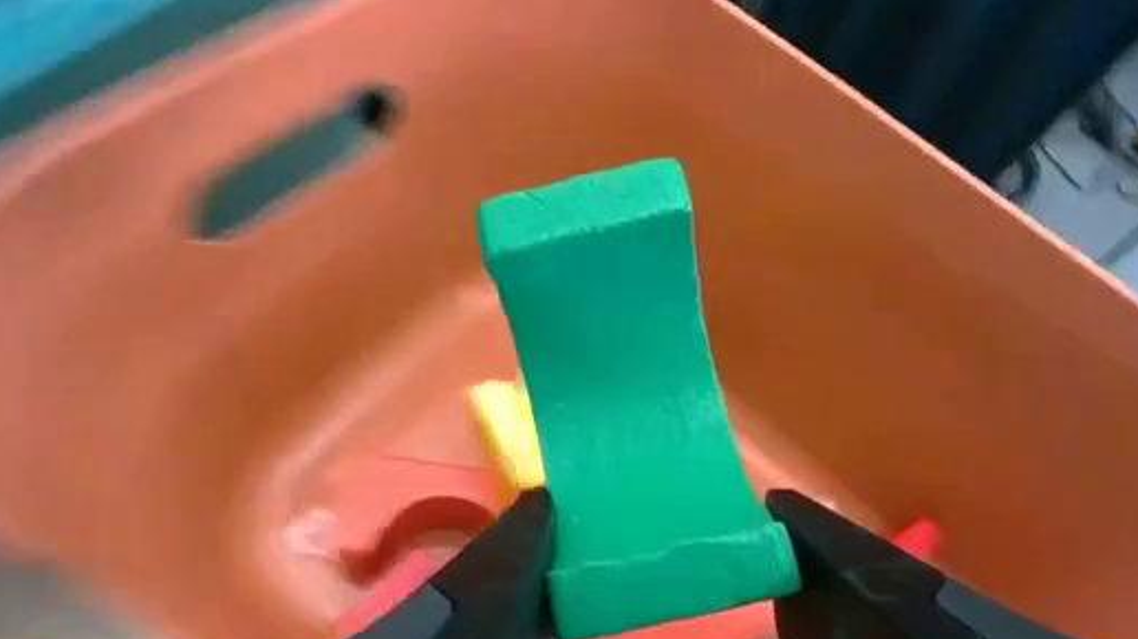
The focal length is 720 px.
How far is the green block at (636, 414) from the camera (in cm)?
9.9
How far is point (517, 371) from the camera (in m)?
0.24
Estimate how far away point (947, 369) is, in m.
0.18
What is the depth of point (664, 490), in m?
0.10
